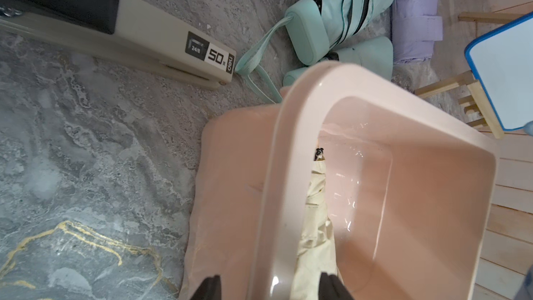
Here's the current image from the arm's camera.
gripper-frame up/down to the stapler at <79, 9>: 0.091 metres up.
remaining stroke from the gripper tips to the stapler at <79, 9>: 0.065 metres.
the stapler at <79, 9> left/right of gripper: Left.
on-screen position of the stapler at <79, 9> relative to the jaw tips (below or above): Above.
